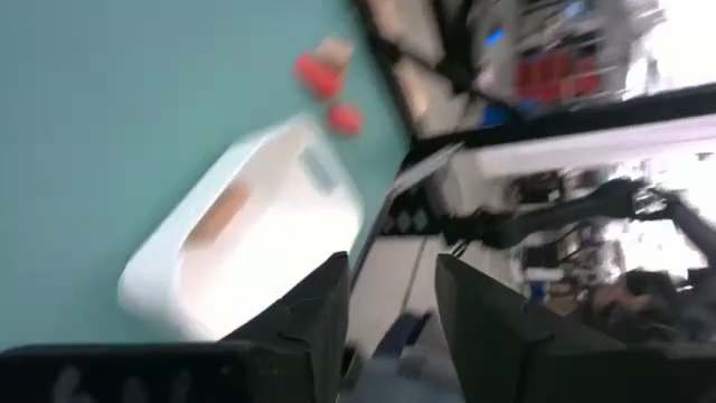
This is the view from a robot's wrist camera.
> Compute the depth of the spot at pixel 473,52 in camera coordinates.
89.0 cm
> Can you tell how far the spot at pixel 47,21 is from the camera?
23.3 cm
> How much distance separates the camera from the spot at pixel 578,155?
382.0 cm
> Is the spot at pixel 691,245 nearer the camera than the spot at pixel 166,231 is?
No
